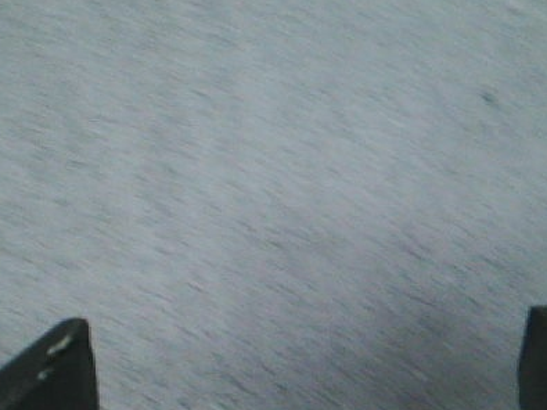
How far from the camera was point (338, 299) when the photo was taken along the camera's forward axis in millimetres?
357

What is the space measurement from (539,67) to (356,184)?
0.152 metres

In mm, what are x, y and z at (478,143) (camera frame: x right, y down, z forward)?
(123, -37, 402)

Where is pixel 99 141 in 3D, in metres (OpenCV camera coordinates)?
(-0.096, -0.035, 0.382)

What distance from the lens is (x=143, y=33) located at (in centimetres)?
41.3

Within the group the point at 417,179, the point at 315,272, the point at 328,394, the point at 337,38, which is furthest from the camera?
the point at 337,38

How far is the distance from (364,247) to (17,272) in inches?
7.04

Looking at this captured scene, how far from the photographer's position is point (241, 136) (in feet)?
1.283

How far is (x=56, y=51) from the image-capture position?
40.3 centimetres

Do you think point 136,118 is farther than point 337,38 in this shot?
No

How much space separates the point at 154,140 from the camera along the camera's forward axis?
385 millimetres

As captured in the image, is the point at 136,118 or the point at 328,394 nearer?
the point at 328,394

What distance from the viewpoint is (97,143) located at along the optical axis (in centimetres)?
38.2

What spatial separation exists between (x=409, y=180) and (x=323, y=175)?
50mm

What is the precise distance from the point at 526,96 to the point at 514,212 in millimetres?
83

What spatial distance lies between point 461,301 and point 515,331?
0.032 metres

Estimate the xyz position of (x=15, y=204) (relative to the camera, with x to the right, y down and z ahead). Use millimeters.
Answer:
(-134, -1, 365)

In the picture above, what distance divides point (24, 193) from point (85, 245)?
0.045 metres

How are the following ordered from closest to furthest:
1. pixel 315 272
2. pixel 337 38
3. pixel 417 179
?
pixel 315 272 < pixel 417 179 < pixel 337 38

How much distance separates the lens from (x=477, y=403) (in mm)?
341

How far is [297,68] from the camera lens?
0.413 m

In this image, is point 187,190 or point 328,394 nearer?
point 328,394

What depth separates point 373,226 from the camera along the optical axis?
0.375m
